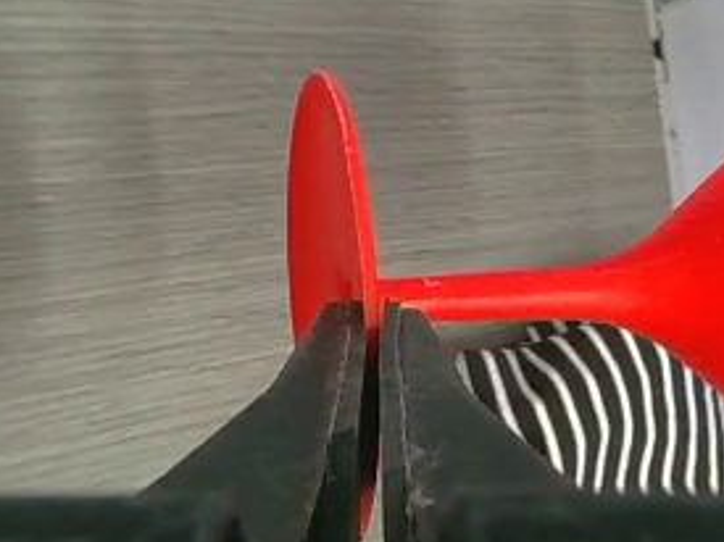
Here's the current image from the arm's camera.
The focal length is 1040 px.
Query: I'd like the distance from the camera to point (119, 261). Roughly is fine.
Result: 0.27 meters
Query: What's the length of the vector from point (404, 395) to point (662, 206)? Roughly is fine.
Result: 0.33 meters
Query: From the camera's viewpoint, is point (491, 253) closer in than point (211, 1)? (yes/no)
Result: no
